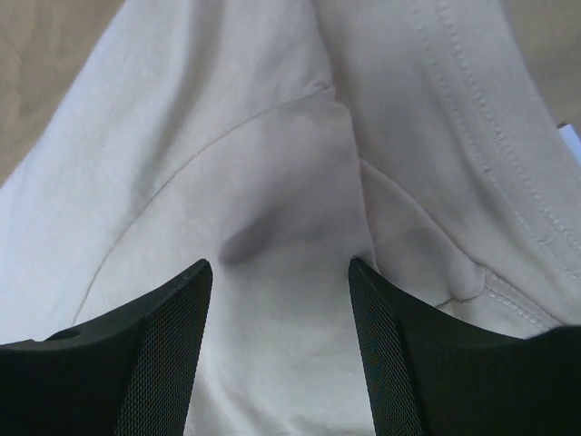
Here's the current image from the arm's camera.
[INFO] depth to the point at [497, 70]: 111 mm
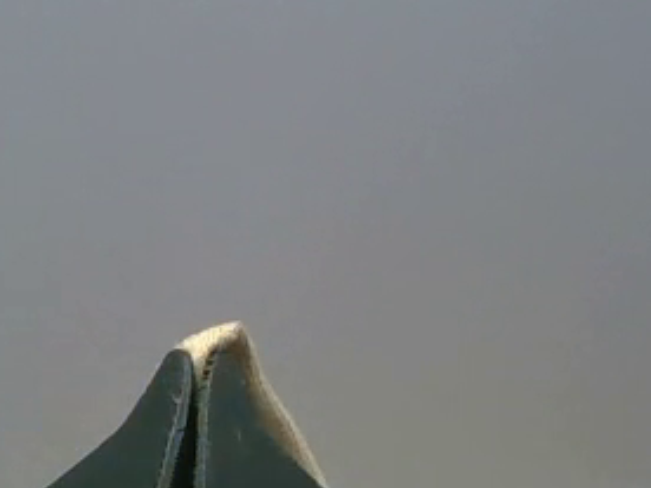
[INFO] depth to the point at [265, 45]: 560 mm
